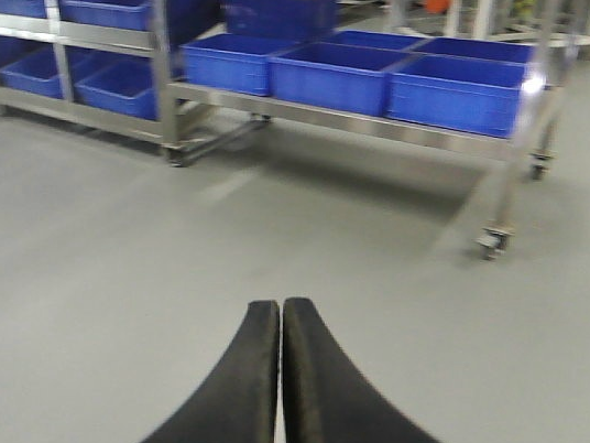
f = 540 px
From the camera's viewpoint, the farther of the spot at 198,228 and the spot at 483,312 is the spot at 198,228.
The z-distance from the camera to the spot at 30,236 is 1.97 m.
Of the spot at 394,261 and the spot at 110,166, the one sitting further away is the spot at 110,166.
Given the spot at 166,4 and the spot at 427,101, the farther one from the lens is the spot at 166,4.
